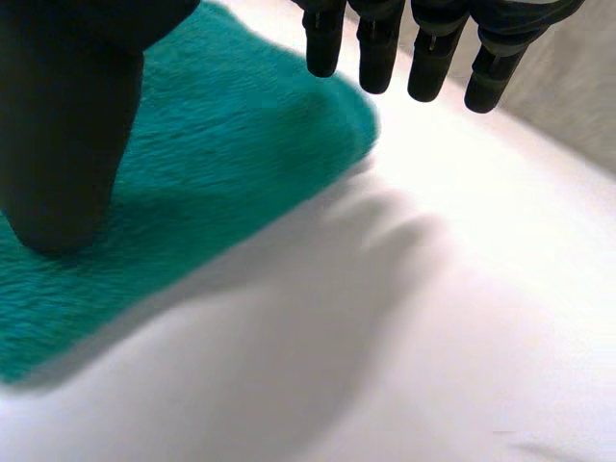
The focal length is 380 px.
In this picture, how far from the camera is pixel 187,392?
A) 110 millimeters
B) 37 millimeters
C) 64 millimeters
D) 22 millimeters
A
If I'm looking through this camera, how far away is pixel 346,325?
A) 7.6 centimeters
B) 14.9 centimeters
B
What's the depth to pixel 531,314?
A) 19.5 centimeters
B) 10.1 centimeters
A
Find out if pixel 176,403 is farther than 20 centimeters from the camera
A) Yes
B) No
B
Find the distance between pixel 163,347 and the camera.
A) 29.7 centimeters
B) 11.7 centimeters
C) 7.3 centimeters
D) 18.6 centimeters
B
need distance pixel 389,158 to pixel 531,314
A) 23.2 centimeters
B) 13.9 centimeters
B
